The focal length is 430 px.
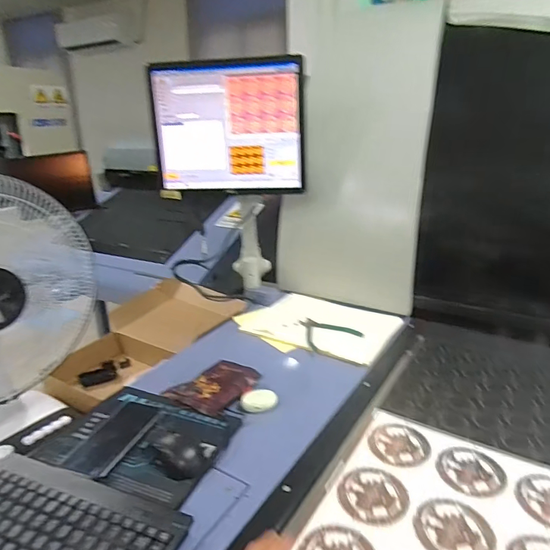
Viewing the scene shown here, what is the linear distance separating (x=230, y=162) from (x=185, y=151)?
4.56 inches

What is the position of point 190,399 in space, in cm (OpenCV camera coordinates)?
(-14.5, 21.2, 74.0)

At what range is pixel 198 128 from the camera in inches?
40.21

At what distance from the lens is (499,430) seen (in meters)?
0.65

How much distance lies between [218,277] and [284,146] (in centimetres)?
85.1

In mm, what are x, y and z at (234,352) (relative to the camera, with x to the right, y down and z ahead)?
(-82, 160, 885)

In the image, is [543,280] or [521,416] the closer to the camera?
[521,416]

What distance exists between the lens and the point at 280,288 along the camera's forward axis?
1.16 m

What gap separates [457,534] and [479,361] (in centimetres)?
41.2

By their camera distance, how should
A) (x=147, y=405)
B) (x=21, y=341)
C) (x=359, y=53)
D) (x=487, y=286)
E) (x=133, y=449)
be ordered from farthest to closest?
(x=487, y=286) > (x=359, y=53) > (x=21, y=341) > (x=147, y=405) > (x=133, y=449)

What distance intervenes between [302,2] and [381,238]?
1.24m

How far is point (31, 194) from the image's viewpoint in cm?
94.2

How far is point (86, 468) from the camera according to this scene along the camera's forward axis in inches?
23.42

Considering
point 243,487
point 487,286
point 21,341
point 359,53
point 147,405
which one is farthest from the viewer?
point 487,286

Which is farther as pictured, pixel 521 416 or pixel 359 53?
pixel 359 53

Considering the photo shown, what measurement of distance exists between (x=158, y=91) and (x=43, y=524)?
86.5 centimetres

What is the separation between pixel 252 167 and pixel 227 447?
25.36 inches

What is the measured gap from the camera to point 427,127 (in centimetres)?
96.1

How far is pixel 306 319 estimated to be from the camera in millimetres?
1007

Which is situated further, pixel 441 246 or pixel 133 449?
pixel 441 246

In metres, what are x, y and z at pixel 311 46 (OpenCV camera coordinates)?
(0.151, -0.955, 1.783)

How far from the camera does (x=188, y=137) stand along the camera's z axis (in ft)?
3.38

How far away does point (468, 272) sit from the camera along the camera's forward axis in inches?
76.48
